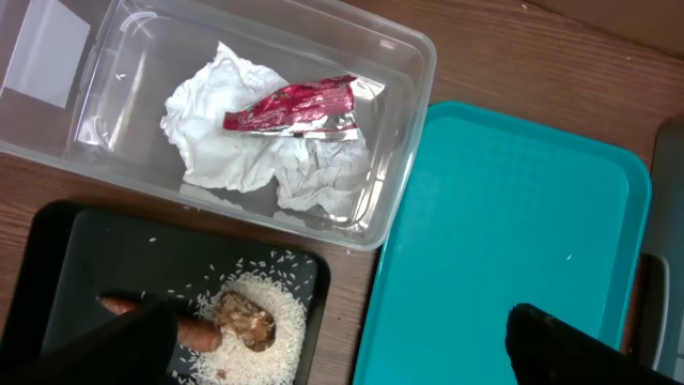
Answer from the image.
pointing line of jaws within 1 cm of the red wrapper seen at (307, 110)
no
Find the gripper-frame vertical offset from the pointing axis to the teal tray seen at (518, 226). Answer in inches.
down: 5.5 in
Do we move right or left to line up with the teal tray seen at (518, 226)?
right
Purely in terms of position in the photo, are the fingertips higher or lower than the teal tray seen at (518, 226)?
lower
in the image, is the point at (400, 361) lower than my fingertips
yes
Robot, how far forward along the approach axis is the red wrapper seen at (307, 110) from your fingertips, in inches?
10.1 in
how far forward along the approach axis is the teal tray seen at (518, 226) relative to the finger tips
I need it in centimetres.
27.6 cm
